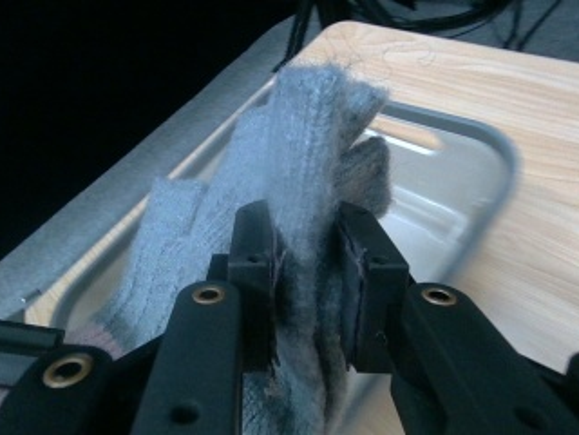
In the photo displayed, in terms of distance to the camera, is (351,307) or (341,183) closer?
(351,307)

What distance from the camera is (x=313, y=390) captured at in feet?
0.286

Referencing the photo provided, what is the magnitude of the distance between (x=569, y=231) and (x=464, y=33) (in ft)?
4.015

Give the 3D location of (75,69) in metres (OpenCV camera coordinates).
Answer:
(-0.609, -0.419, 1.069)

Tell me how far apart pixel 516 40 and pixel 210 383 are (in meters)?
1.512

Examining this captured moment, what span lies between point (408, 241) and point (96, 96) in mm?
1147

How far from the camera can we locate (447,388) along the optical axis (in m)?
0.056

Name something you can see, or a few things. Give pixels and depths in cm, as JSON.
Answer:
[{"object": "tray", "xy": [458, 182], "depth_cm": 27.9}]

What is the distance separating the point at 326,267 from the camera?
9.5cm

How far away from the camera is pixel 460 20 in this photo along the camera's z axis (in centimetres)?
125.3

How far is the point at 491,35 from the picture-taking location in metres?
1.270

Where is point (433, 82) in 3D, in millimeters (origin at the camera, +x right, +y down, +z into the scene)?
(140, -132, 394)

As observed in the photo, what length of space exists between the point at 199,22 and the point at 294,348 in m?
1.367

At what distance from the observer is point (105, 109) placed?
1188mm

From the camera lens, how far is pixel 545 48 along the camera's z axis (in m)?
1.213

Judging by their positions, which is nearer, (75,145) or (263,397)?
(263,397)

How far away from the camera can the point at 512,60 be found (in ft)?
1.251

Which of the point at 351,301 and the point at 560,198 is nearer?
the point at 351,301
